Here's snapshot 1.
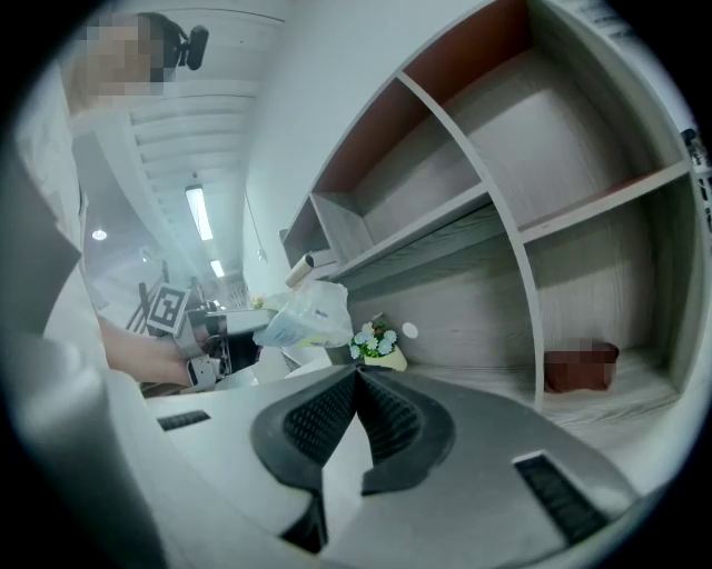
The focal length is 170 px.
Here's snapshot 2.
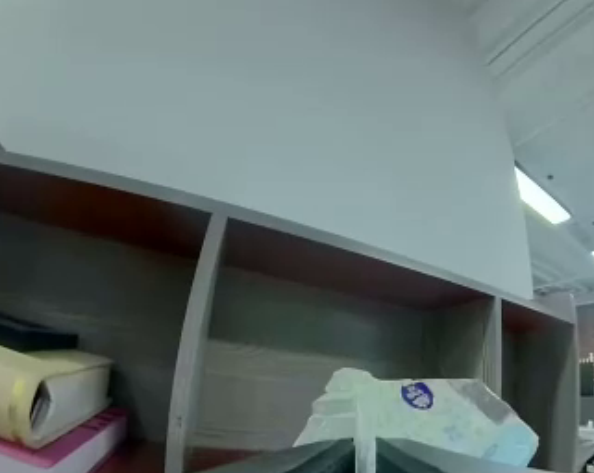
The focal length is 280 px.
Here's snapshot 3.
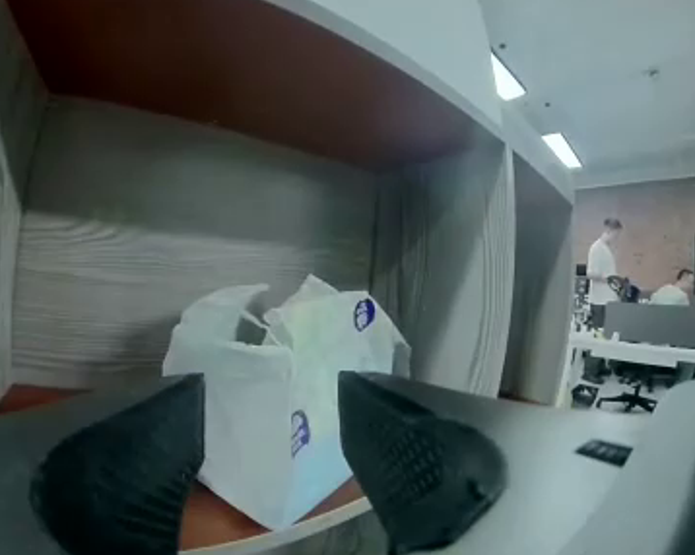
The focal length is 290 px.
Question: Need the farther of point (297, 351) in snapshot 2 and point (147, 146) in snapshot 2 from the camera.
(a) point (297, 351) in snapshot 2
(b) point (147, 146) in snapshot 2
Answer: (b)

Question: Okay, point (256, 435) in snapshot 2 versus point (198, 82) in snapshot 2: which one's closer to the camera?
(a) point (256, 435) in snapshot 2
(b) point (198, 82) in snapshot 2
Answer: (a)

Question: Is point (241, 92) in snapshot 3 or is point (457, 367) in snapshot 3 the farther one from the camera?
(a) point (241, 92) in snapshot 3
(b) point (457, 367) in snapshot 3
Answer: (b)

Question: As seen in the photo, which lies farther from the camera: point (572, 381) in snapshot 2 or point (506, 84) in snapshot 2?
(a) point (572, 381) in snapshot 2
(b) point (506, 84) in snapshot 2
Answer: (b)

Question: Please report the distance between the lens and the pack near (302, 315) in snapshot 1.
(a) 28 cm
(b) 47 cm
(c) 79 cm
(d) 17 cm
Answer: (d)

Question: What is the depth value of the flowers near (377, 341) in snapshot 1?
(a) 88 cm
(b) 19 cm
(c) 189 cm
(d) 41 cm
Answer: (d)

